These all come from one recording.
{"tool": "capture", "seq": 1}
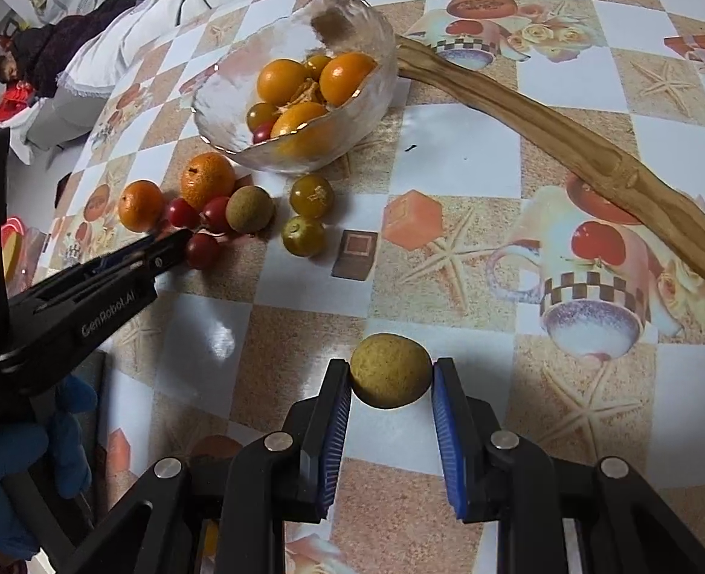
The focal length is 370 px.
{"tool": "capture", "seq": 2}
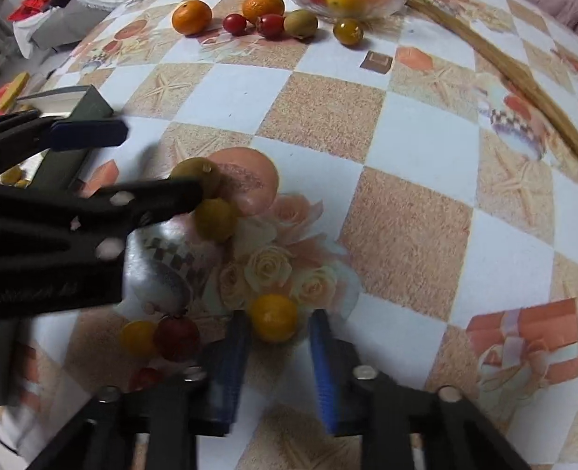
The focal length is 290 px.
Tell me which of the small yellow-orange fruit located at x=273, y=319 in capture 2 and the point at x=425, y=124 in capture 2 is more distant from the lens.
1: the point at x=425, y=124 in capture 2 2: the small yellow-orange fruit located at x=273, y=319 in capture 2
1
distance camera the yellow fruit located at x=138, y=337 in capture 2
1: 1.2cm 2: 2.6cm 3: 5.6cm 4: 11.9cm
4
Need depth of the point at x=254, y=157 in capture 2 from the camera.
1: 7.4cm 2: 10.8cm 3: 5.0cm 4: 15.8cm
4
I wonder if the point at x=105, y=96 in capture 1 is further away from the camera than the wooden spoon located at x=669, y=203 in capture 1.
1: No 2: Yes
2
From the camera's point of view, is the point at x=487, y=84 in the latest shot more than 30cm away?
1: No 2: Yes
1
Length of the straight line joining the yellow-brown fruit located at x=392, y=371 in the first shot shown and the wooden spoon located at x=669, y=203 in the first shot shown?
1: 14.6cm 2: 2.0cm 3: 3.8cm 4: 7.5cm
1
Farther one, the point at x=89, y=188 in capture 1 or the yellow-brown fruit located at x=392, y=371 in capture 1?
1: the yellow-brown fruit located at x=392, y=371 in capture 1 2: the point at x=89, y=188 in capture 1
2
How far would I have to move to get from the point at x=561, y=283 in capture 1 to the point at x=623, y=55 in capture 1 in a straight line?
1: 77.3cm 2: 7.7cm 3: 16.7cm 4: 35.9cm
3
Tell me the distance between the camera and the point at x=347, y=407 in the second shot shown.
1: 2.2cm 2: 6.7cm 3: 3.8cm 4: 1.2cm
2
